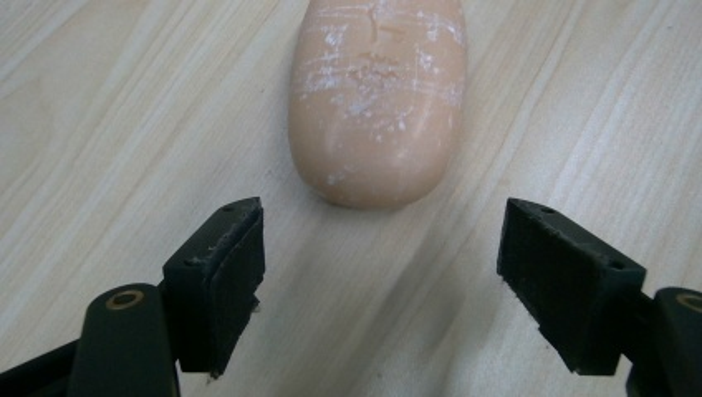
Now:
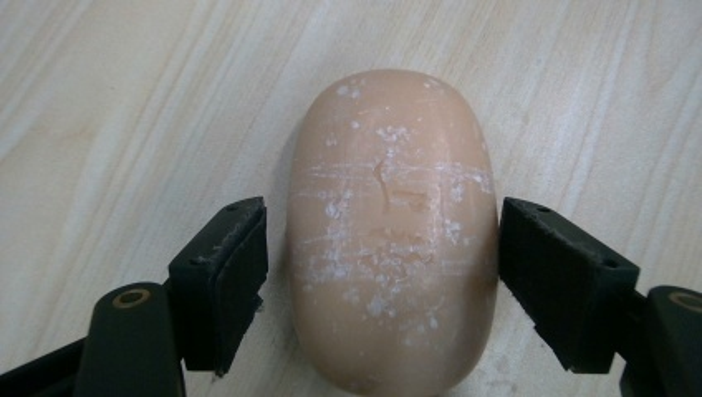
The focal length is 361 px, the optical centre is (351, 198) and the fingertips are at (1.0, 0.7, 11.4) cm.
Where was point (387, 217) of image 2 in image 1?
[373, 45]
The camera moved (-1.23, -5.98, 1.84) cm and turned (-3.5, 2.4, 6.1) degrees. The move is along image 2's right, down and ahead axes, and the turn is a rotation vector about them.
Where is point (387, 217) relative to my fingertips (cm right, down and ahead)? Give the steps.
In image 1: (373, 45)
Lens distortion: small
Corrected for the turn = (373, 45) rotated by (3.5, -2.4, -6.1) degrees = (340, 18)
Disparity in y = 18 - 217 = -199 px
Pixels from centre = 18 - 198 = -180 px
Depth = (focal length * move down - pixels from centre * move ahead) / disparity = (361 * (-5.98) - (-180) * 1.84) / (-199) = (-2158.78 - (-331.2)) / (-199) = -1827.58 / (-199) = 9.2 cm
Right of the camera = (x - centre x) * depth / focal length = (387 - 351) * 9.2 / 361 = 0.9 cm
Down from the camera = (y - centre y) * depth / focal length = (217 - 198) * 9.2 / 361 = 0.5 cm
From the fingertips = (right, down, depth) - fingertips = (0.9, 0.5, 9.2) - (1.0, 0.7, 11.4) = (-0.1, -0.2, -2.2) cm
Between the fingers? yes
